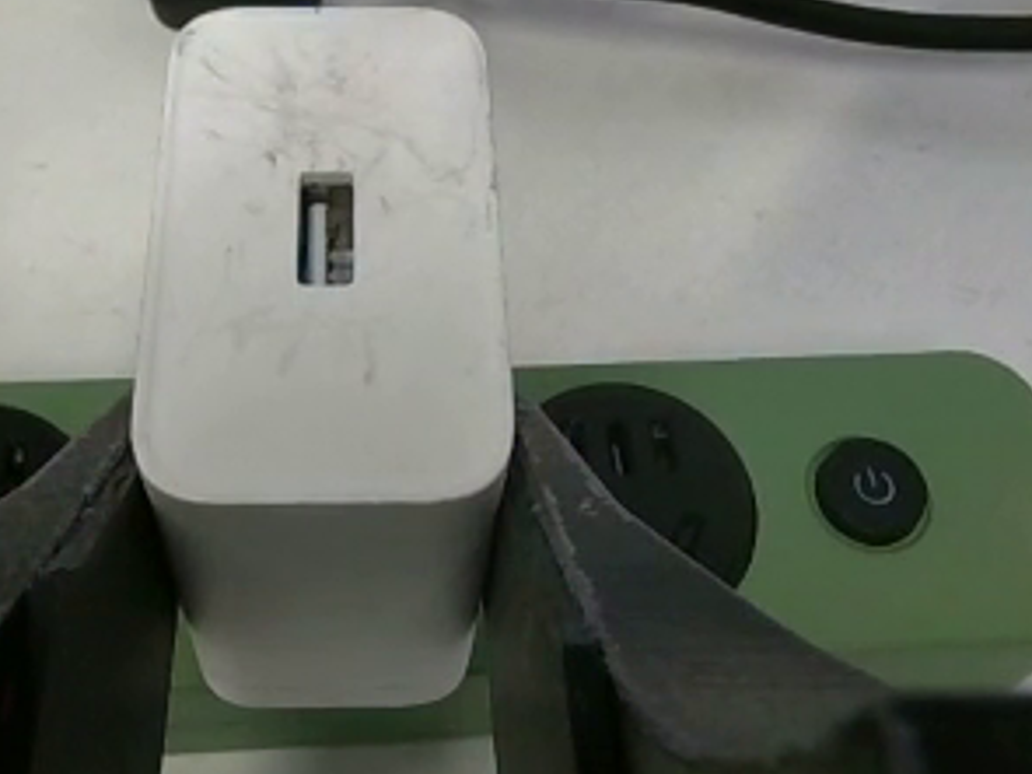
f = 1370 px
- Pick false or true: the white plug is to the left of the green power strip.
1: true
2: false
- 1: true
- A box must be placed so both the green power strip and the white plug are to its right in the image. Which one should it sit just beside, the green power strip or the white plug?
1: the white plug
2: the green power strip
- 1: the white plug
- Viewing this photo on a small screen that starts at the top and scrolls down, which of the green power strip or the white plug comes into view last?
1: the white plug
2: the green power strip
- 2: the green power strip
